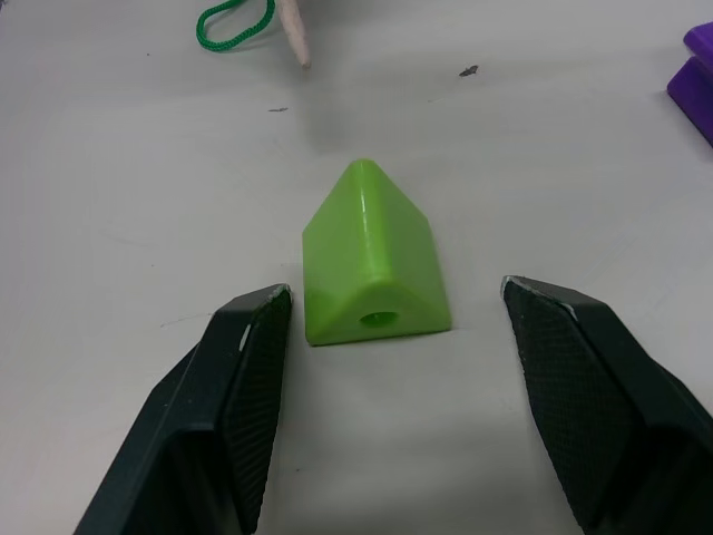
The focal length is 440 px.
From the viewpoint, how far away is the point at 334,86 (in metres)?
0.147

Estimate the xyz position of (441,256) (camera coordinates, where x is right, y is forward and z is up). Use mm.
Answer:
(21, 108, 2)

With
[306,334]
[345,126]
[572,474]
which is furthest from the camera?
[345,126]

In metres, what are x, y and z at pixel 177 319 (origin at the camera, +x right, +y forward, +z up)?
(-0.043, 0.104, -0.013)

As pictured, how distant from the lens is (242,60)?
157 mm

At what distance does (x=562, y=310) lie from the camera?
74 mm

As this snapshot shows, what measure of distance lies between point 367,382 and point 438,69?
0.363 ft

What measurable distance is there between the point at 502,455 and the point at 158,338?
7.9 centimetres

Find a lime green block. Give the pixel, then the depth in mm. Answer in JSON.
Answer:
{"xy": [374, 262], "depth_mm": 81}

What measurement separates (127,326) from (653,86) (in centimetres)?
17.4

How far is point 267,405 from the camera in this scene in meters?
0.077

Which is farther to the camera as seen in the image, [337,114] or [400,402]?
[337,114]

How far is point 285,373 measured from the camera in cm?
9.5

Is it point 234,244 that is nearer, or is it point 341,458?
point 341,458

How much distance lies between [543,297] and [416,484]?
43 mm

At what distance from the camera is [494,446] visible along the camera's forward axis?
85 millimetres

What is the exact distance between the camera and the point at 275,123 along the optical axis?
14.0 cm

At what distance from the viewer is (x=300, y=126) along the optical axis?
5.45 inches
